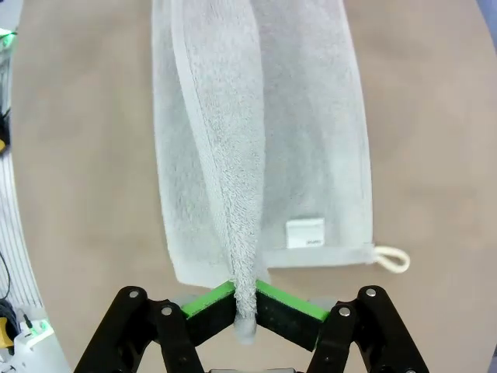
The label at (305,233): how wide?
1.3 in
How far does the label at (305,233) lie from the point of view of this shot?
9.1 in
